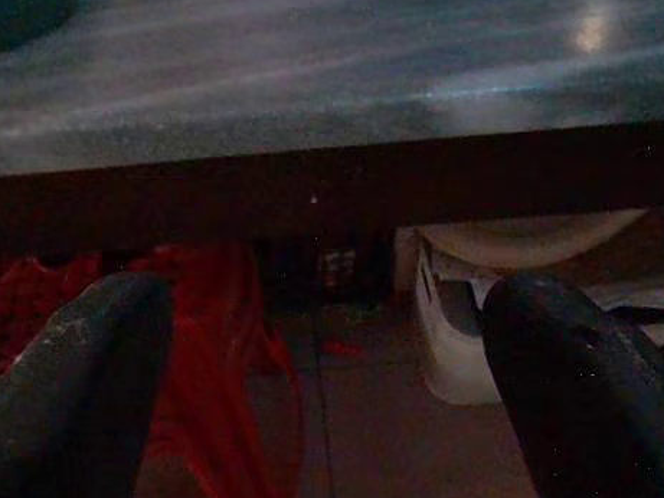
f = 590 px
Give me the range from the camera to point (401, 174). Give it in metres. About 0.194 metres.
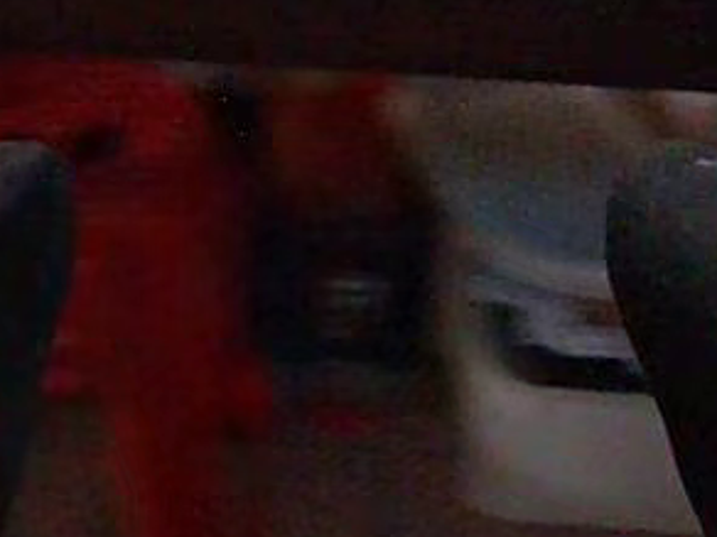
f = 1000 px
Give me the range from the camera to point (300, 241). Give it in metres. About 1.043 metres.
